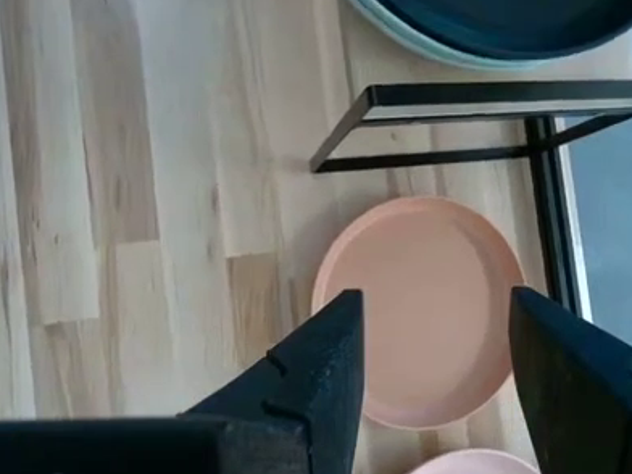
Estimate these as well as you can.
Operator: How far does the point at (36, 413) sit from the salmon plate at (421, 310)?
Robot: 284 mm.
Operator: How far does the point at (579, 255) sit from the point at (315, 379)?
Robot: 454 mm.
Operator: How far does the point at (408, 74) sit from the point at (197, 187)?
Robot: 197 mm.
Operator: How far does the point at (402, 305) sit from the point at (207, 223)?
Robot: 167 mm.
